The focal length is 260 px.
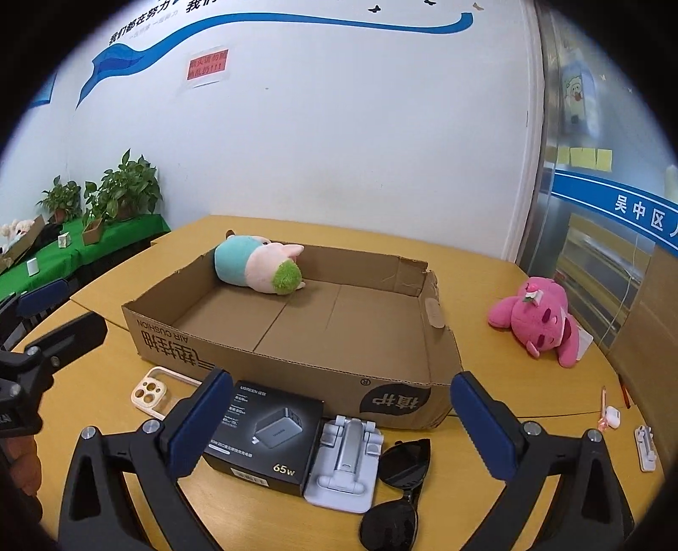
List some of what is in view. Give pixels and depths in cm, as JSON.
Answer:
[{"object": "cardboard box", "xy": [297, 365], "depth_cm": 23.7}, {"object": "pink plush", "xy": [538, 326], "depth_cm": 37.3}, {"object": "black charger box", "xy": [265, 441], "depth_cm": 20.0}]

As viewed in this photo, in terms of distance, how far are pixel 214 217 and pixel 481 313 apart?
104.7cm

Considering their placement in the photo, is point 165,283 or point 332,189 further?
point 332,189

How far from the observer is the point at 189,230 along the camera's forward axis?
0.835 m

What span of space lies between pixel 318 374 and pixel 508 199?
39.21 inches

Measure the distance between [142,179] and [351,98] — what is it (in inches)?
38.42

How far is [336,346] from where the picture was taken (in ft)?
1.254

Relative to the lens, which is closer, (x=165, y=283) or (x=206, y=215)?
(x=165, y=283)

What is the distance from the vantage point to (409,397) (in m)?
0.236

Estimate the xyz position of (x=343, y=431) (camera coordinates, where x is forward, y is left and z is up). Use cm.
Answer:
(24.3, -0.3, -14.3)

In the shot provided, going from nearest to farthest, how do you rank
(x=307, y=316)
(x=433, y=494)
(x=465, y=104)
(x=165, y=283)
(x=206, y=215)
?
(x=433, y=494)
(x=165, y=283)
(x=307, y=316)
(x=465, y=104)
(x=206, y=215)

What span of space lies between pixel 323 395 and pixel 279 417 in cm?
5.1

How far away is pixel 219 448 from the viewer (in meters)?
0.183

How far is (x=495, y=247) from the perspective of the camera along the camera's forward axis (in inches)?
36.17

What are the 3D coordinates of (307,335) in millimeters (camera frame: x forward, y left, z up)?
(400, 51, -66)

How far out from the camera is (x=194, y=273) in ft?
1.362

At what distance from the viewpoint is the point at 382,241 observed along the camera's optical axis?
885 millimetres

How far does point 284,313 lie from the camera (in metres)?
0.443
